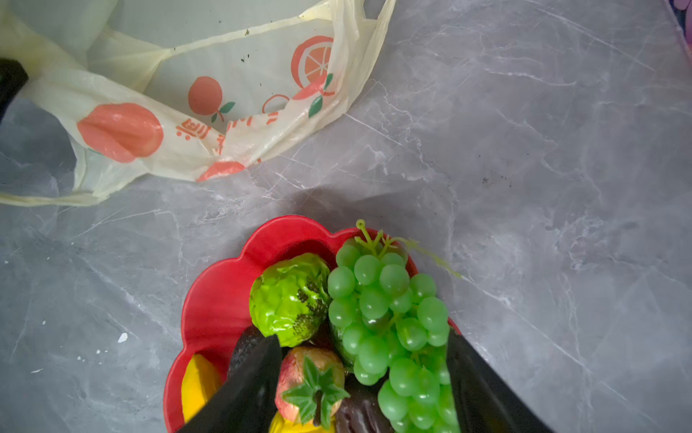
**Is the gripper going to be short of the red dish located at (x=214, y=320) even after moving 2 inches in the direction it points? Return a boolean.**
True

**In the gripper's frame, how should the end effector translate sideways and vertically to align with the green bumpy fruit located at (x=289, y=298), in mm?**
left 51 / down 48

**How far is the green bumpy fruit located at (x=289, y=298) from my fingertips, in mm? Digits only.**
100

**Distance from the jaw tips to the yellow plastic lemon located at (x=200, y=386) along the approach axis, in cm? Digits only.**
5.6

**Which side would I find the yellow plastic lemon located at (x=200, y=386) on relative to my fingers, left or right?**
left

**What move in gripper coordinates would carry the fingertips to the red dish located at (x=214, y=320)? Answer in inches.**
left 5.4 / down 4.1 / forward 4.0

